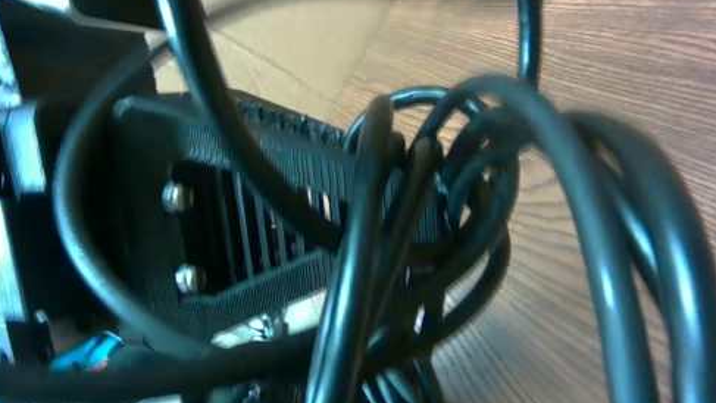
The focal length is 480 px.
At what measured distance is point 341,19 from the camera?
0.756 m

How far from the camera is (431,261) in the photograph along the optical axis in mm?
113

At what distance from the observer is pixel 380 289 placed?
0.296 feet

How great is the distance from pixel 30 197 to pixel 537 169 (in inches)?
13.33

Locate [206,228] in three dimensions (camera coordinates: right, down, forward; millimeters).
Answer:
(-38, 7, 117)

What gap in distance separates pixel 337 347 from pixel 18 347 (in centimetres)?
7.6

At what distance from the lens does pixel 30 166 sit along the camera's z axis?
0.098m

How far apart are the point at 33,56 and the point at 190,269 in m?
0.074

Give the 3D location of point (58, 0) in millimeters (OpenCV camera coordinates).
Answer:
(-73, -49, 109)

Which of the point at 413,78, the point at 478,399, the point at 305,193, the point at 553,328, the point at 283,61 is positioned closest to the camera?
the point at 305,193

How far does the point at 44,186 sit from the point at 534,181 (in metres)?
0.331

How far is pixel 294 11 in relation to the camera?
0.729m

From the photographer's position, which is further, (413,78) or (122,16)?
(413,78)

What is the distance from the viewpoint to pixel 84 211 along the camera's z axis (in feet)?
0.342

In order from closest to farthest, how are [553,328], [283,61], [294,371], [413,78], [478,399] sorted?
[294,371] → [553,328] → [478,399] → [413,78] → [283,61]

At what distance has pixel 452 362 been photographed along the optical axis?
35.8cm

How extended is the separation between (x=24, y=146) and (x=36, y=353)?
0.047 m

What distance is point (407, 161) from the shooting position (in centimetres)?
10.8

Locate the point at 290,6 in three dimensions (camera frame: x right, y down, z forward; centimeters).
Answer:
(-10.5, -30.0, 72.5)

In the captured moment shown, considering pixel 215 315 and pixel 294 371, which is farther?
pixel 215 315

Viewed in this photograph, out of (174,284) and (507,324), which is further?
(507,324)

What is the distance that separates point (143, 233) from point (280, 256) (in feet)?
0.112

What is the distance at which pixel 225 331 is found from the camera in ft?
0.384
